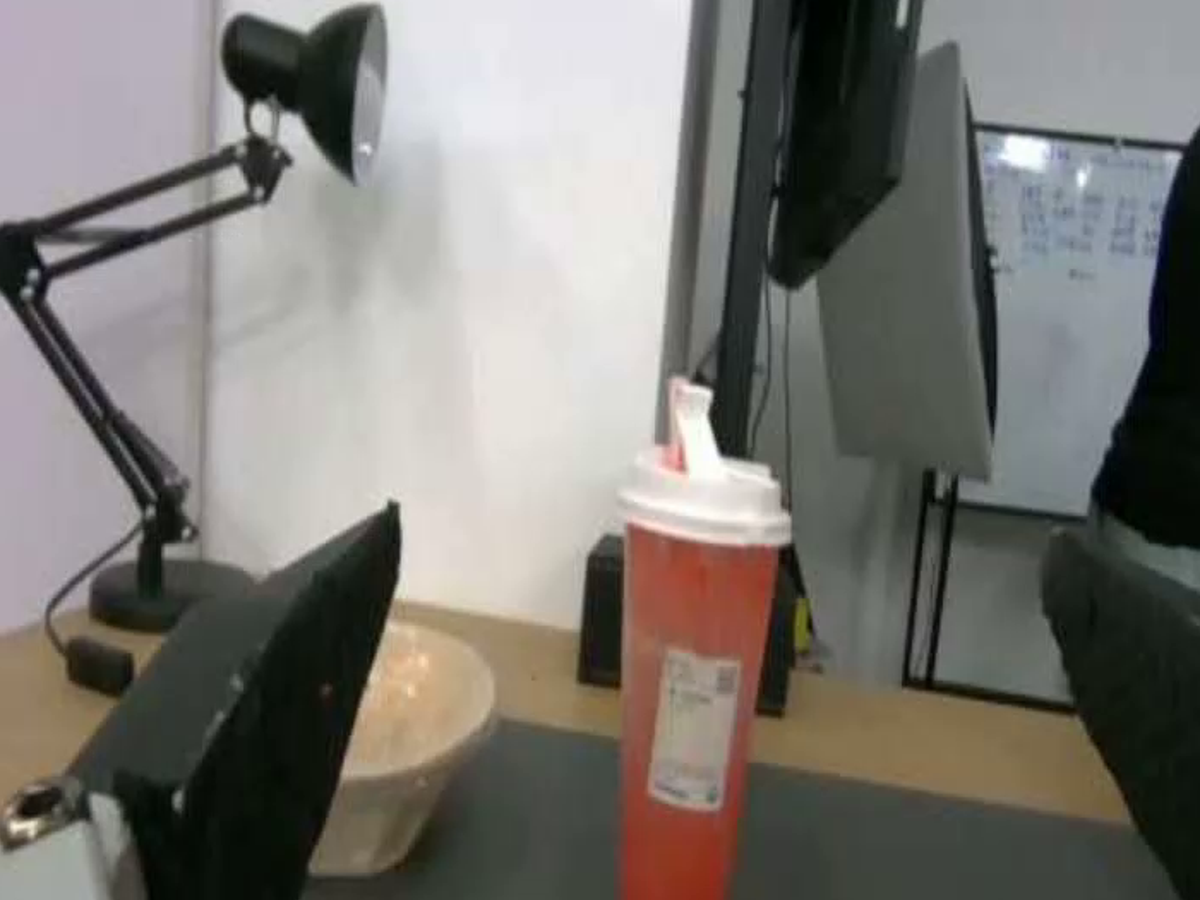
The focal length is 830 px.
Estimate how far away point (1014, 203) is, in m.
2.715
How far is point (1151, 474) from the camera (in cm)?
130.6
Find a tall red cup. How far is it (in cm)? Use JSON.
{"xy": [703, 537], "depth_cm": 37.9}
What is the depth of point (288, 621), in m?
0.101
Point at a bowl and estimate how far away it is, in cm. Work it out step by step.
Position in the image: (429, 696)
Edge pixels: (374, 873), (452, 639)
Size in pixels = √((452 - 374)² + (873 - 639)²) = 247 px
Actual size ≈ 15.6 cm
Depth = focal length · actual size / size in pixels = 830 · 15.6 / 247 = 52.4 cm
